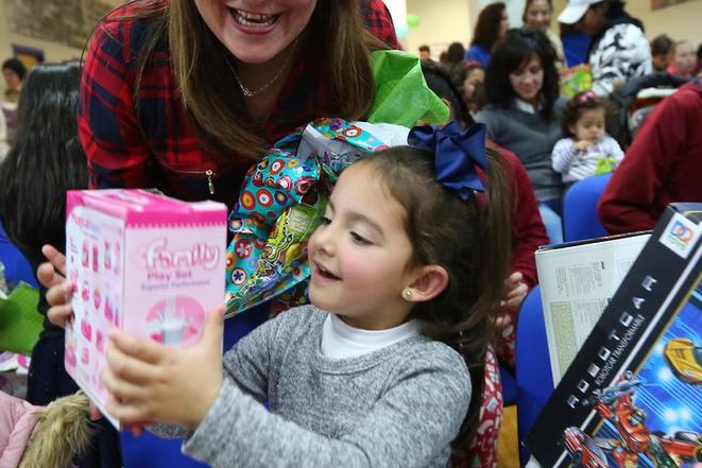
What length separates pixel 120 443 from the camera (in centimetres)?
117

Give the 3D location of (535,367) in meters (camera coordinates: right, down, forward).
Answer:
(0.36, 0.26, 1.21)

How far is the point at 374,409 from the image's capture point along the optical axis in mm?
821

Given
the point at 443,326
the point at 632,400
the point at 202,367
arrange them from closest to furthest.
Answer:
1. the point at 202,367
2. the point at 632,400
3. the point at 443,326

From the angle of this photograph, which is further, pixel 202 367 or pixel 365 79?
pixel 365 79

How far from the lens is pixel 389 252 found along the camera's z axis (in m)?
0.90

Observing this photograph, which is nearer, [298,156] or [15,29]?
[298,156]

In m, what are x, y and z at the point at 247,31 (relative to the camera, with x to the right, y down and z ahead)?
(-0.17, -0.33, 1.01)

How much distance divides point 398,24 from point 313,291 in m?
7.97

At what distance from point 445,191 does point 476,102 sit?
3452mm

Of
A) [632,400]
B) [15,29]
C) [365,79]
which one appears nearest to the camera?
[632,400]

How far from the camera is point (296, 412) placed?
0.97m

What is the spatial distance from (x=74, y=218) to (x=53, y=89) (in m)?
1.01

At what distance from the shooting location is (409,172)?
93cm

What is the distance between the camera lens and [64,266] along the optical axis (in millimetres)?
966

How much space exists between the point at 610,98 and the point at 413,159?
3070 mm

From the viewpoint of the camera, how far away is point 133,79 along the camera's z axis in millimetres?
1121

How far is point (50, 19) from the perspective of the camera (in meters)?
9.44

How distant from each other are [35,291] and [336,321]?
1048mm

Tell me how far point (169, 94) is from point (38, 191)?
580 mm

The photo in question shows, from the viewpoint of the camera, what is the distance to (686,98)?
1.84 metres

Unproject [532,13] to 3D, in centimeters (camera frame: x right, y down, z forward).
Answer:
(133, -161, 455)

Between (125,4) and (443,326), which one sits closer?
(443,326)
